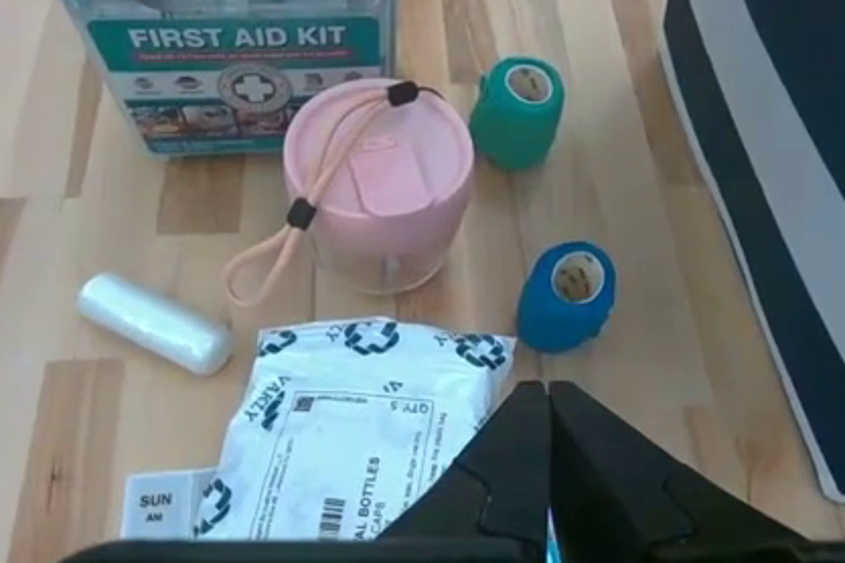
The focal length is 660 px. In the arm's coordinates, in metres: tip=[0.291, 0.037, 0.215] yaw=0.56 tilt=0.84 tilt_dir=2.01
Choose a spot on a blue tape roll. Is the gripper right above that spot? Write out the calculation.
Blue tape roll: at (566, 294)
Going straight down, the gripper lands at: (441, 553)
Error right in the image: about 0.059 m
Error up in the image: about 0.124 m
Image right, in the arm's axes = (cos(yaw), sin(yaw)) = (cos(0.56), sin(0.56)) = (0.847, 0.531)
Image up, in the arm's axes = (-sin(yaw), cos(yaw)) = (-0.531, 0.847)
Move = error right * image right + error up * image up = 0.059 * (0.847, 0.531) + 0.124 * (-0.531, 0.847) = (-0.016, 0.136) m
New position = tip + move = (0.291, 0.037) + (-0.016, 0.136) = (0.275, 0.173) m
Distance to move = sqrt((-0.016)^2 + 0.136^2) = 0.137 m
Lined up (within 0.02 m)? 0.137 >= 0.02, so no
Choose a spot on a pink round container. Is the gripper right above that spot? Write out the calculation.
Pink round container: at (379, 167)
Going straight down, the gripper lands at: (441, 553)
Error right in the image: about -0.040 m
Error up in the image: about 0.157 m
Image right, in the arm's axes = (cos(yaw), sin(yaw)) = (cos(0.56), sin(0.56)) = (0.847, 0.531)
Image up, in the arm's axes = (-sin(yaw), cos(yaw)) = (-0.531, 0.847)
Move = error right * image right + error up * image up = -0.040 * (0.847, 0.531) + 0.157 * (-0.531, 0.847) = (-0.117, 0.112) m
New position = tip + move = (0.291, 0.037) + (-0.117, 0.112) = (0.174, 0.149) m
Distance to move = sqrt((-0.117)^2 + 0.112^2) = 0.162 m
Lined up (within 0.02 m)? 0.162 >= 0.02, so no
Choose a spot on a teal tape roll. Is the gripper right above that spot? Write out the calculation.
Teal tape roll: at (517, 112)
Going straight down, the gripper lands at: (441, 553)
Error right in the image: about 0.034 m
Error up in the image: about 0.235 m
Image right, in the arm's axes = (cos(yaw), sin(yaw)) = (cos(0.56), sin(0.56)) = (0.847, 0.531)
Image up, in the arm's axes = (-sin(yaw), cos(yaw)) = (-0.531, 0.847)
Move = error right * image right + error up * image up = 0.034 * (0.847, 0.531) + 0.235 * (-0.531, 0.847) = (-0.096, 0.217) m
New position = tip + move = (0.291, 0.037) + (-0.096, 0.217) = (0.195, 0.254) m
Distance to move = sqrt((-0.096)^2 + 0.217^2) = 0.237 m
Lined up (within 0.02 m)? 0.237 >= 0.02, so no
